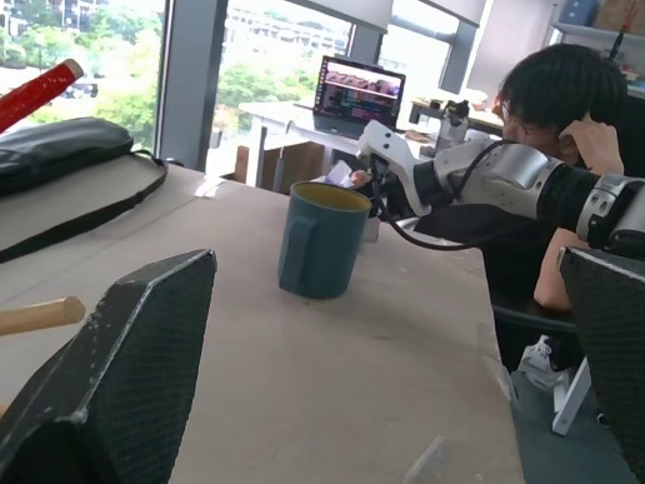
[request] What is the depth value of the person at (556, 134)? Give it in centimeters.
[reply] Roughly 90.3 cm
[request] How far away from the viewer does pixel (61, 308) sit? Give it in centimeters.
[reply] Roughly 15.0 cm
[request] Compute the norm of the vector from pixel (633, 393) to the person at (556, 134). Give it in centimeters.
[reply] Roughly 94.7 cm
[request] What depth does the camera see pixel (386, 324) at? Give it in centimeters.
[reply] Roughly 45.3 cm
[request] What's farther from the viewpoint: pixel (633, 393) or pixel (10, 186)?
[reply] Pixel (10, 186)
[request] How far is pixel (534, 195) from me, looking through this camera? Give it in centimeters.
[reply] Roughly 43.8 cm
[request] How far back from the lens is pixel (634, 209)? Give it in centimeters.
[reply] Roughly 37.8 cm
[request] Please compute the straight-line distance between pixel (386, 324) and pixel (10, 186). Give it in centimeters.
[reply] Roughly 40.9 cm
